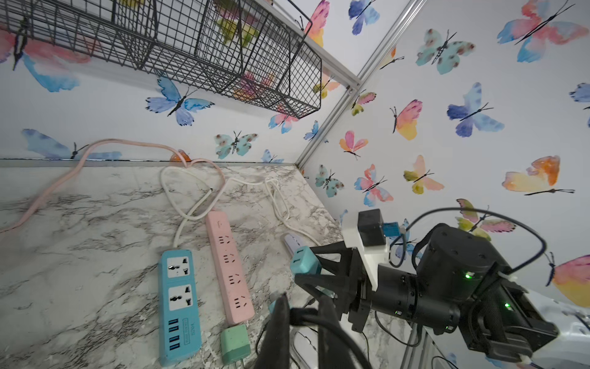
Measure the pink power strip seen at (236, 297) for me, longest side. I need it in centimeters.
It comes to about 22.7 centimetres.
